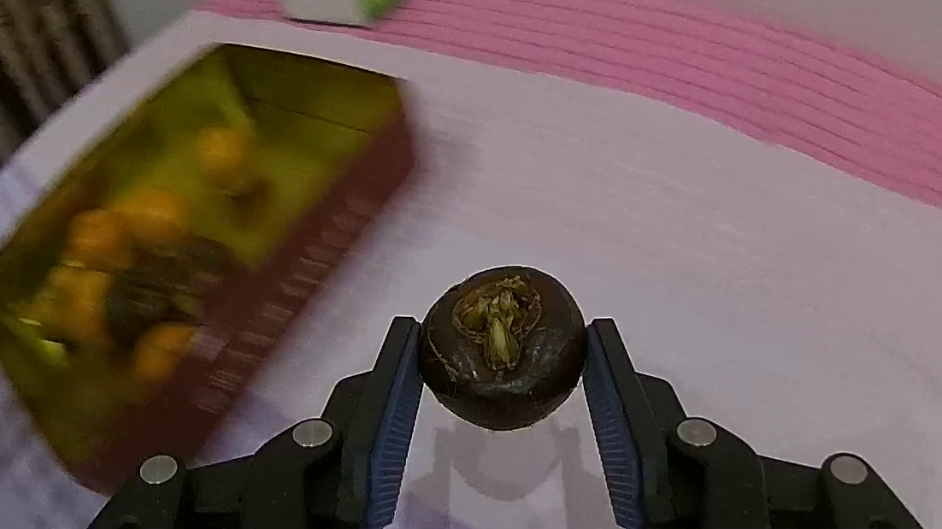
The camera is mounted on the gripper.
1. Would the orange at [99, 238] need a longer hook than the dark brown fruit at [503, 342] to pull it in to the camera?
yes
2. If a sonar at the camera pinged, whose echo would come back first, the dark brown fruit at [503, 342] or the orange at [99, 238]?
the dark brown fruit
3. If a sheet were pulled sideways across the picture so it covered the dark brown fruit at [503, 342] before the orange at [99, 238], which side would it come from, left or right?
right
